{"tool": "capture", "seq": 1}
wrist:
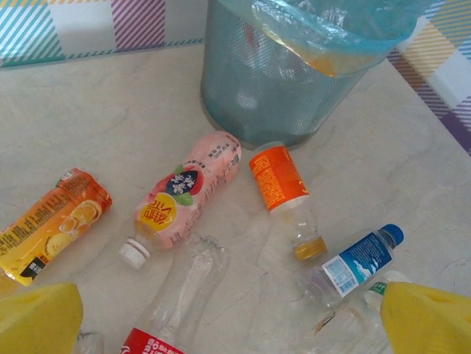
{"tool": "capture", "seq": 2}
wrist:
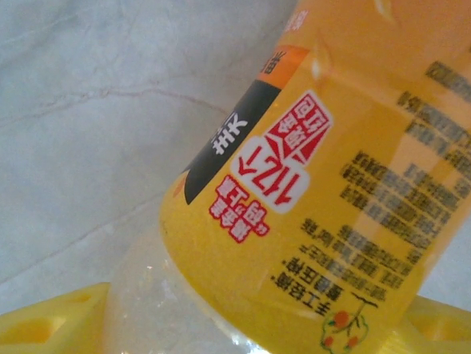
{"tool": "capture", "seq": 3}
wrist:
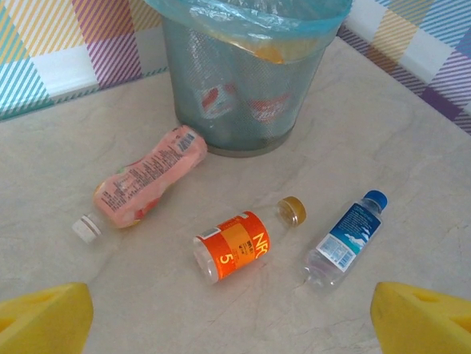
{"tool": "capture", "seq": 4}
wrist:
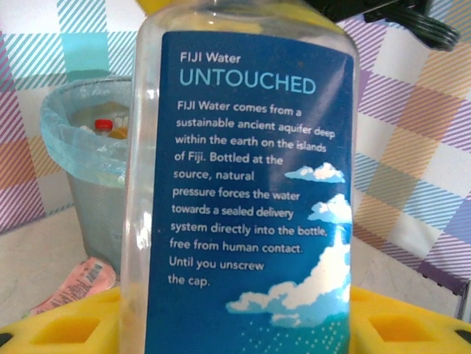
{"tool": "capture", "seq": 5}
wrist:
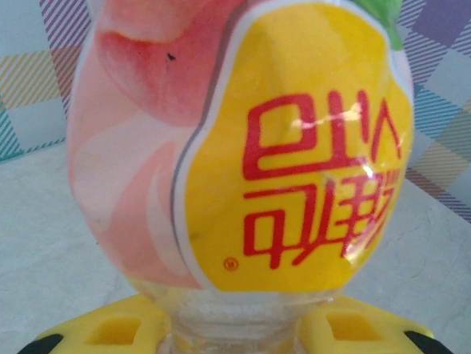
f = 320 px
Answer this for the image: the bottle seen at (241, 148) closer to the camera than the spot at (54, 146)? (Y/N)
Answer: Y
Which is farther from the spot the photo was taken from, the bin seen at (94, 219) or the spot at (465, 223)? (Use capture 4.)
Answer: the spot at (465, 223)
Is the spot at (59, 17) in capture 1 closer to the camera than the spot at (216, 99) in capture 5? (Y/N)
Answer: N
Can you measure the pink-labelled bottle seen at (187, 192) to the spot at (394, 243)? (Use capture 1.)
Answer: approx. 28.4 cm
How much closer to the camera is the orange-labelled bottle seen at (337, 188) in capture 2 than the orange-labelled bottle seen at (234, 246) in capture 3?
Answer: 30.2 cm
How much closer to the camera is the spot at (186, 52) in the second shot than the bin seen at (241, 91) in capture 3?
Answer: 29.5 cm
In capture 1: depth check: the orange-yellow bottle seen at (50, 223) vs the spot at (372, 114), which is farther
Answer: the spot at (372, 114)
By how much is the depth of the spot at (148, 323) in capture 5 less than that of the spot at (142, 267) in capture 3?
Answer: 32.6 cm
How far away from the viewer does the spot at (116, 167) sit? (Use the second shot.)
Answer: approx. 10.9 cm
